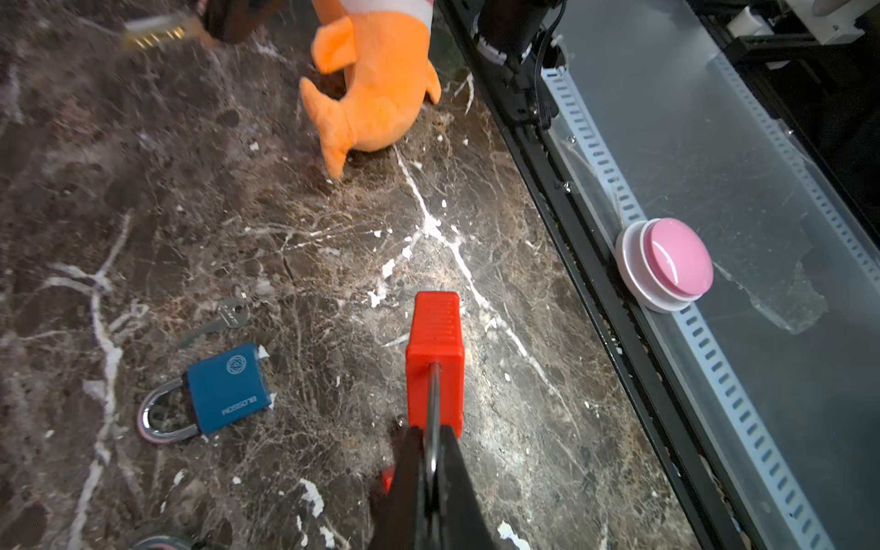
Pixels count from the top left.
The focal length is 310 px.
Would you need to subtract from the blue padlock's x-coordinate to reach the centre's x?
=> no
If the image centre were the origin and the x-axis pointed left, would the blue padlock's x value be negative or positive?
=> positive
